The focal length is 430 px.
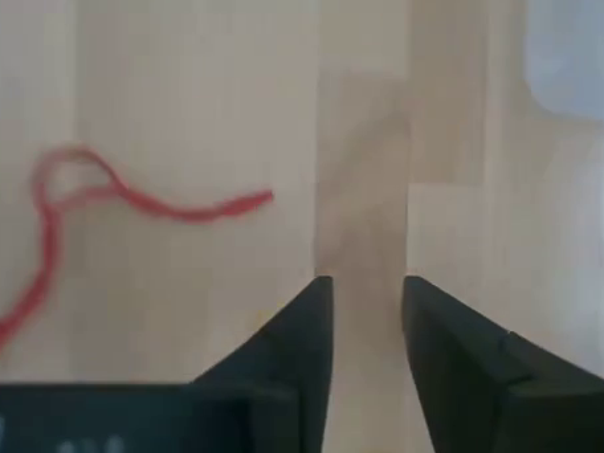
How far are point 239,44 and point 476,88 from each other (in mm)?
123

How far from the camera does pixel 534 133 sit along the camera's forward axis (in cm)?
23.4

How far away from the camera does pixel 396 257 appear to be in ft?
0.661

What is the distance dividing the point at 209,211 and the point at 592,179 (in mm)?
231

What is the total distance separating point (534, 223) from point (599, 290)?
0.073 metres

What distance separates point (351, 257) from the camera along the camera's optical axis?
0.632ft

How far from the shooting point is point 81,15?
151 mm

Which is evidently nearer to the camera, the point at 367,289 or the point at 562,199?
the point at 367,289

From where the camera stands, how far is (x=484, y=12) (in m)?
0.218

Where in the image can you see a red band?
(49, 244)

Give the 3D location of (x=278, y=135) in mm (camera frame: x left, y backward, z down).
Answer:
(9, -179, -37)

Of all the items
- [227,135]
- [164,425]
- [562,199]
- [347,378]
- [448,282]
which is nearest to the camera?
[164,425]

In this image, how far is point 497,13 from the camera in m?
0.222

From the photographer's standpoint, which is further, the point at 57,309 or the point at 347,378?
the point at 347,378

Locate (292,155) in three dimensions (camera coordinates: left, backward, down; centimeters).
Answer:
(0.4, -18.1, -3.0)

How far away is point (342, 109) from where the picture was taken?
0.621ft

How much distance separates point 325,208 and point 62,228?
10.0 centimetres

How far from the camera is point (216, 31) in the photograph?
0.552 ft
